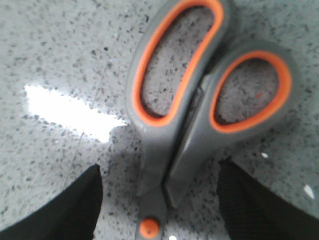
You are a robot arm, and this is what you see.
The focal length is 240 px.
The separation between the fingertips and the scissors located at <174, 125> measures 3 cm.
